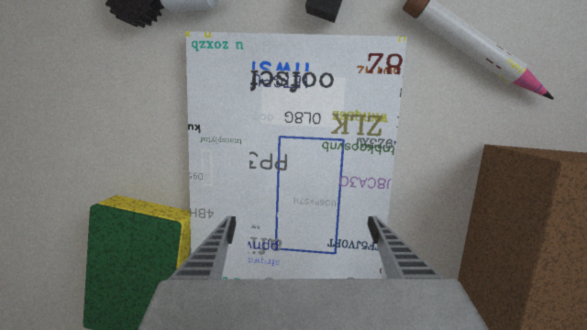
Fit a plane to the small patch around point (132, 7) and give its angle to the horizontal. About 0 degrees.
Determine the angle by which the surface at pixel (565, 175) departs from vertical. About 90 degrees.
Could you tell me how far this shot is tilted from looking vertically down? About 12 degrees.
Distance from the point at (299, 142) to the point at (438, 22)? About 12.8 centimetres.
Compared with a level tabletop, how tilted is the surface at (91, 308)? About 0 degrees.
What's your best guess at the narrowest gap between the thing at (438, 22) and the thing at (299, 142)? About 1.4 centimetres.
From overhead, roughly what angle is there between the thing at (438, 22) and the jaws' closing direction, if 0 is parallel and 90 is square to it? About 33 degrees.
